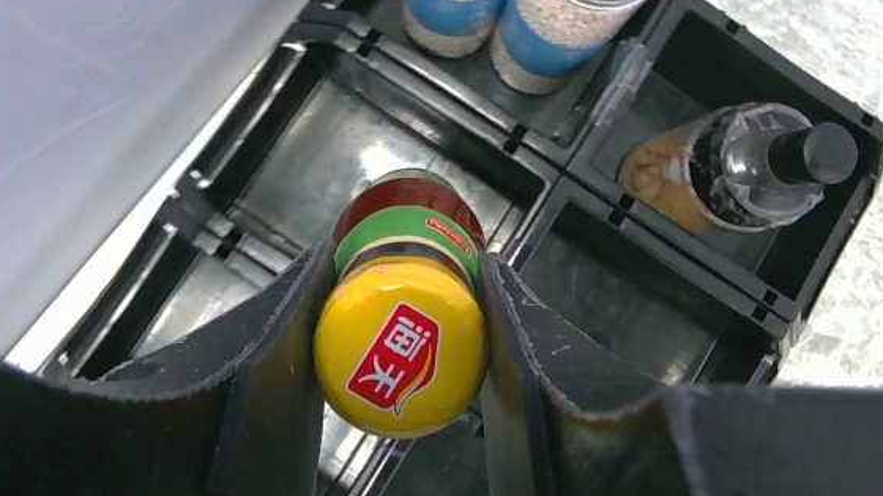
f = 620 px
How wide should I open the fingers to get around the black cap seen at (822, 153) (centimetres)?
About 2.2 cm.
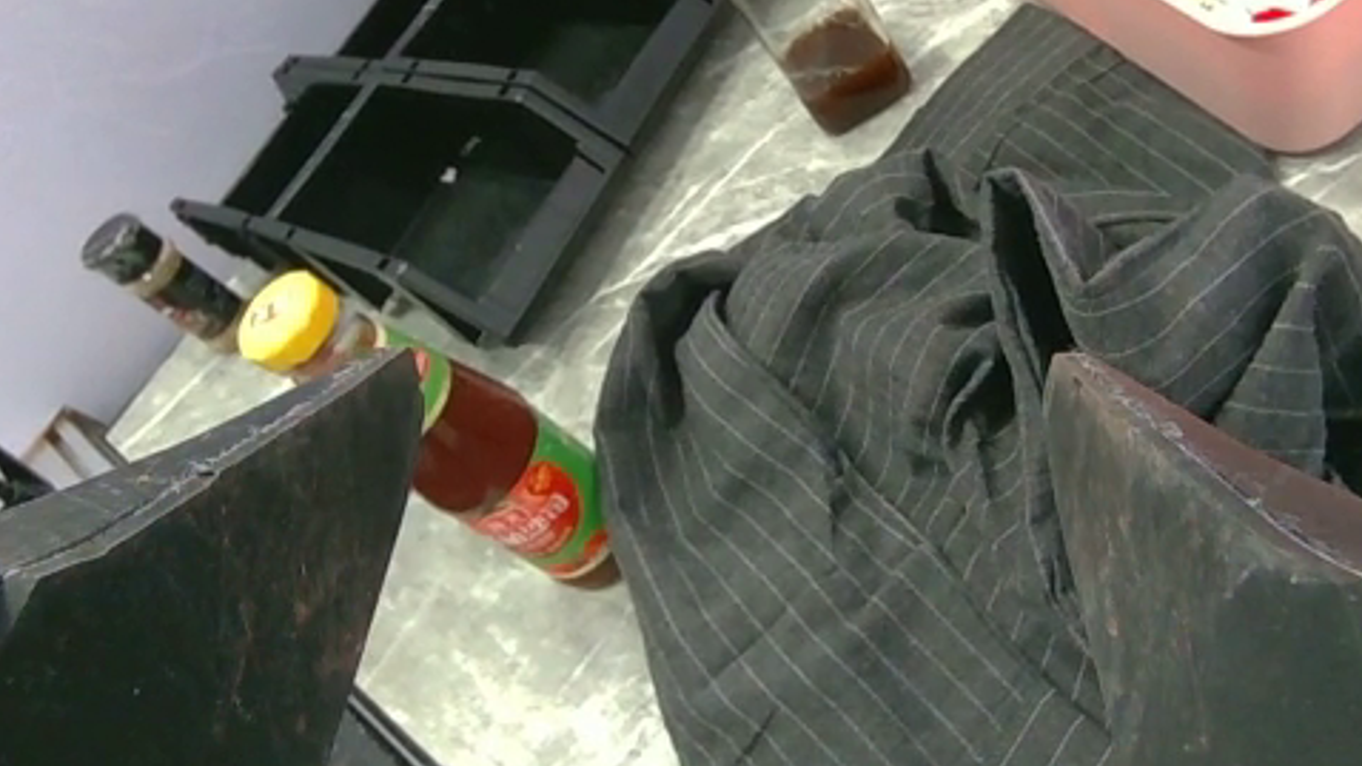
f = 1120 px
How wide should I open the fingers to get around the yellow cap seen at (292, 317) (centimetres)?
About 3.3 cm.
